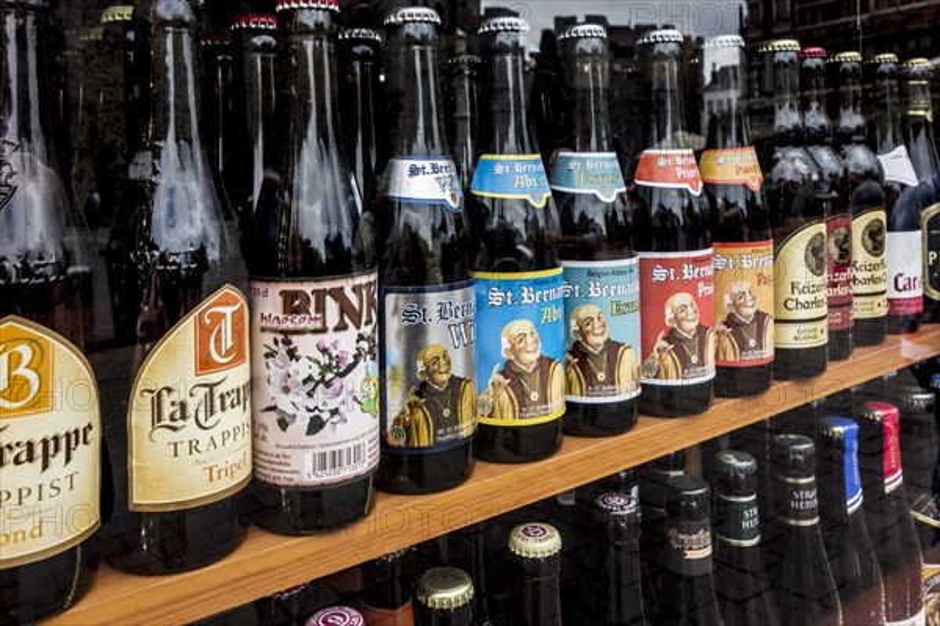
Camera distance of the st. bernardus abt bottle located at (514, 263)?
26 inches.
I want to know how far the bottle cap located at (445, 589) is from the camera.
25 inches.
Which is closer to where the photo was taken from, the blue label located at (520, 346) or the bottle label located at (193, 410)?
The bottle label.
check: width of the bottle cap located at (445, 589) < 1.6 inches?
Yep.
What's the end-to-end length of the bottle label located at (193, 410)?
4 inches.
Which of the two, the blue label located at (520, 346) or the st. bernardus abt bottle located at (514, 263), is bigger when measured along its longest axis?
The st. bernardus abt bottle.
